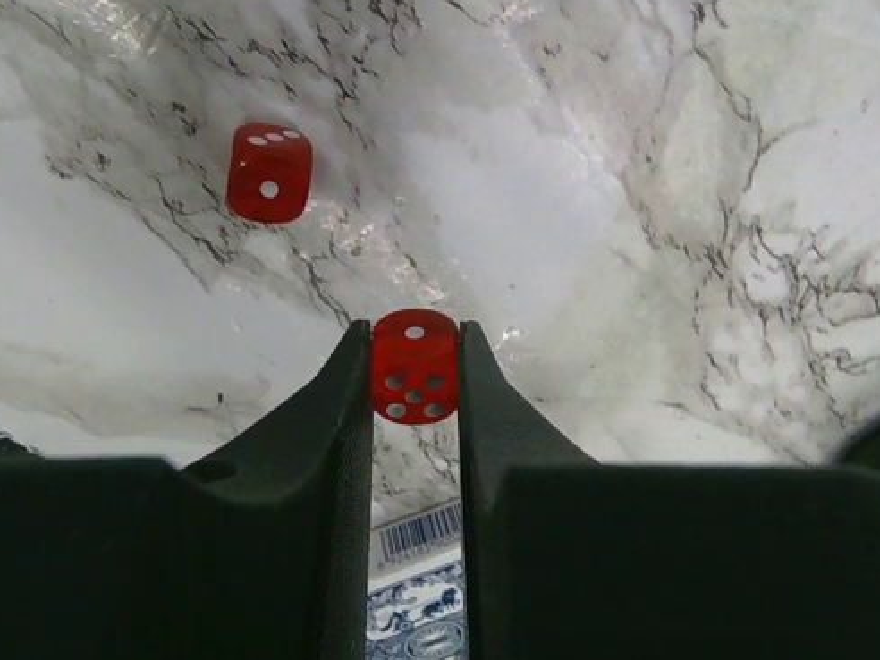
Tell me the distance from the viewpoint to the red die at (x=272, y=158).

15.0 cm.

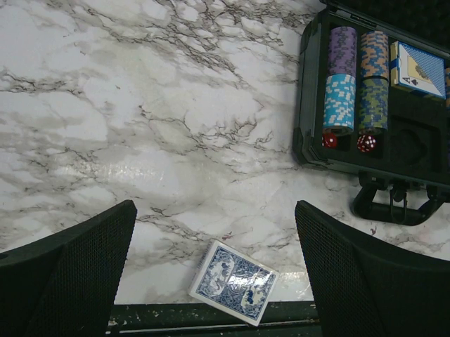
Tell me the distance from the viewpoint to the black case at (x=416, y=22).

40.4 cm.

